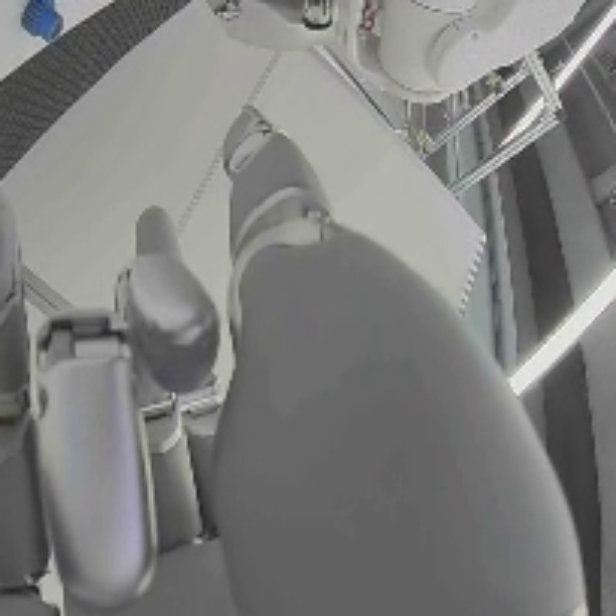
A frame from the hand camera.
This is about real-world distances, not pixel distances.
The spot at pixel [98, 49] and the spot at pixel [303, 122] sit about 3.6 feet from each other.
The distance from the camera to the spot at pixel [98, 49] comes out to 1.2 feet.
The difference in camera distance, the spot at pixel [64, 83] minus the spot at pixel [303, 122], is -3.5 feet.
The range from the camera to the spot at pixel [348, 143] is 4.7 feet.
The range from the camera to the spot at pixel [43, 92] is 1.0 feet.
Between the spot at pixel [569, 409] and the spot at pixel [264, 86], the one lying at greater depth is the spot at pixel [569, 409].
